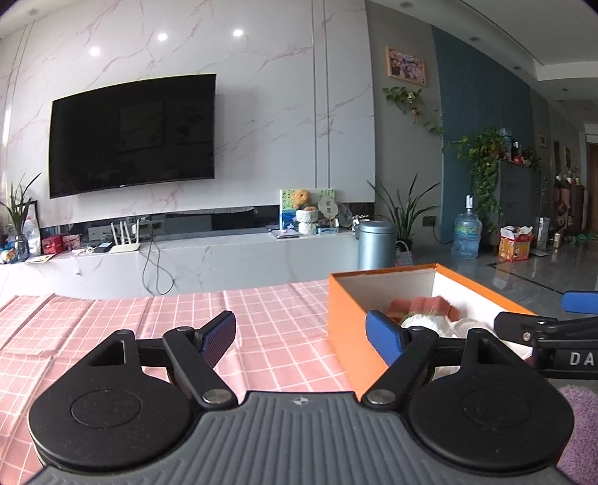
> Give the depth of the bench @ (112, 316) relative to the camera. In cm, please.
Roughly 49.4 cm from the viewpoint.
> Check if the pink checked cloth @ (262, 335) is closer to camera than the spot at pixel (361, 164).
yes
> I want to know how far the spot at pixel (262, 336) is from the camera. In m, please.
0.467 m.
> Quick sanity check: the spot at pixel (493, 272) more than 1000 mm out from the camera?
yes
